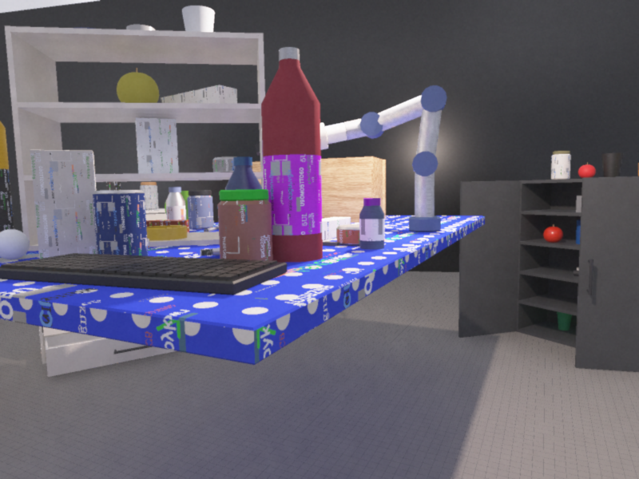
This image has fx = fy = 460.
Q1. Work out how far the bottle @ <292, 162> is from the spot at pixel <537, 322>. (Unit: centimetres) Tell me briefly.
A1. 207.8 centimetres or so.

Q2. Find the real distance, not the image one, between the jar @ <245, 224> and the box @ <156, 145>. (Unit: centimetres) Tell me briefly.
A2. About 45.5 centimetres apart.

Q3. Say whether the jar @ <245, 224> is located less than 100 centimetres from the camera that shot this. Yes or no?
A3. yes

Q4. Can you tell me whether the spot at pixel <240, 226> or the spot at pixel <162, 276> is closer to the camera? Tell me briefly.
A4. The spot at pixel <162, 276> is closest.

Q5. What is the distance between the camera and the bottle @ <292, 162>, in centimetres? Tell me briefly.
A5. It's roughly 65.4 centimetres from the lens.

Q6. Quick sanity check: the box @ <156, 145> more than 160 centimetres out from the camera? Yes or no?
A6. no

